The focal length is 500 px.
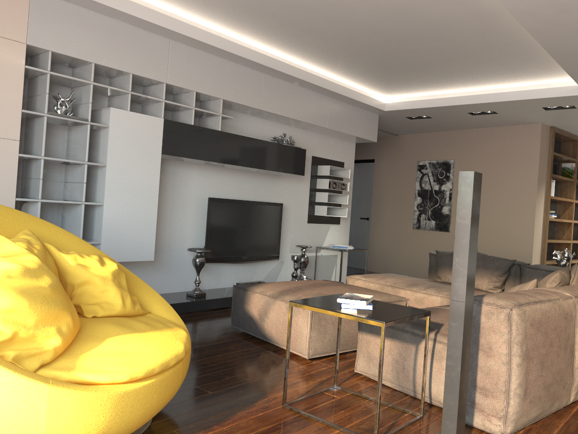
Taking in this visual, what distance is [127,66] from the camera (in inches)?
171

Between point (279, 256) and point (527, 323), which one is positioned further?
point (279, 256)

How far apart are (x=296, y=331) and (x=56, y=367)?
1.84 metres

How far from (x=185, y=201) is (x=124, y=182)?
967 millimetres

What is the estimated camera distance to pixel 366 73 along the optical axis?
5735 mm

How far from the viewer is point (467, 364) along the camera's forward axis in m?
2.19

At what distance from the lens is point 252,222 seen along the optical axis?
5.80 meters

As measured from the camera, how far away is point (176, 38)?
15.0ft

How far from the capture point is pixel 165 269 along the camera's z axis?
5.18 m

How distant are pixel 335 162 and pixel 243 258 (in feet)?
7.01

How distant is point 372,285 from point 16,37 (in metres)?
3.58

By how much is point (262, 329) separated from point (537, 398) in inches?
80.5

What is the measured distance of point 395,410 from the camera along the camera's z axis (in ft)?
8.71

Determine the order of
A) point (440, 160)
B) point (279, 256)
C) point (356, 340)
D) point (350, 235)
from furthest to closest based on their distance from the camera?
1. point (350, 235)
2. point (440, 160)
3. point (279, 256)
4. point (356, 340)

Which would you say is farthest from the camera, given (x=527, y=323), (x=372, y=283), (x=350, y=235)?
(x=350, y=235)

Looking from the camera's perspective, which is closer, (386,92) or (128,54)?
(128,54)

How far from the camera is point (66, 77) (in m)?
4.02

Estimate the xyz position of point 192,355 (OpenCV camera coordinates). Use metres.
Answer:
(-0.66, 0.95, 3.51)

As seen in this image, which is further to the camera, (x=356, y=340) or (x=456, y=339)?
(x=356, y=340)

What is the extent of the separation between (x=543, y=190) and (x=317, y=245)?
10.9 ft

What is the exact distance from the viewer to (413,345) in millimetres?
2810

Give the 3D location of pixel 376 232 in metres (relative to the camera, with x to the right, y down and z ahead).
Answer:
(1.61, 0.28, 9.06)

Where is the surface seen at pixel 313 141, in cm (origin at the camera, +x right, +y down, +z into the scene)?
(34, -101, 668)
